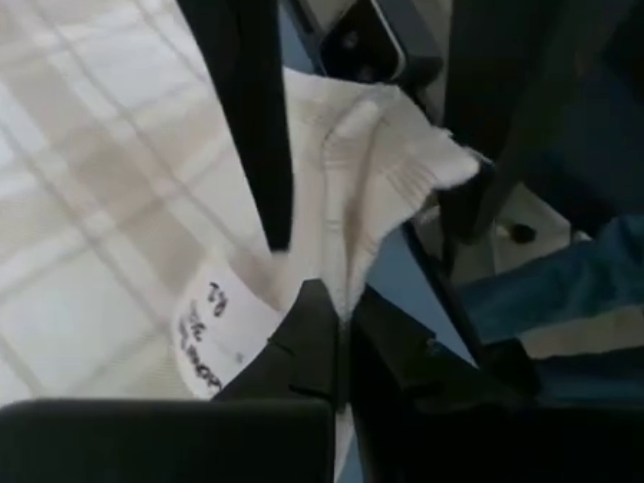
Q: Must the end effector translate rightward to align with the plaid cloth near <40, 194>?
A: no
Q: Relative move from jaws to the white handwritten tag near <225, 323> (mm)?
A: left by 32 / down by 24 / forward by 33
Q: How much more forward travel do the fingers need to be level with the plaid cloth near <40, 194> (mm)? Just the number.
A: 60
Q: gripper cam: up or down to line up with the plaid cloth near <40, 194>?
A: up
